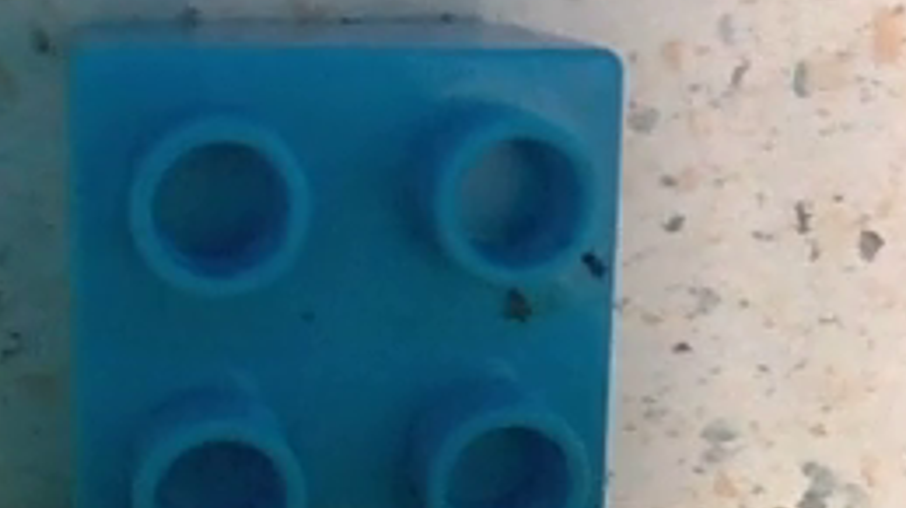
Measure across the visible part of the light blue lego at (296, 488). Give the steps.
Actual span ≈ 3.0 cm
Edges: (76, 487), (601, 490)
Apparent span = √((601 − 76)² + (490 − 487)²) = 525 px
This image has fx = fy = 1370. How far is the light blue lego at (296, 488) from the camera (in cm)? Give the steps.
Distance from the camera = focal length × actual span / apparent span = 1370 × 3.0 / 525 = 7.8 cm
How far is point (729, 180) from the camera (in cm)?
10.6
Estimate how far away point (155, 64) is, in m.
0.075
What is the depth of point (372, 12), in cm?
9.7
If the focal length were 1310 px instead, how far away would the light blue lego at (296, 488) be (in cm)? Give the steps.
Distance from the camera = focal length × actual span / apparent span = 1310 × 3.0 / 525 = 7.5 cm
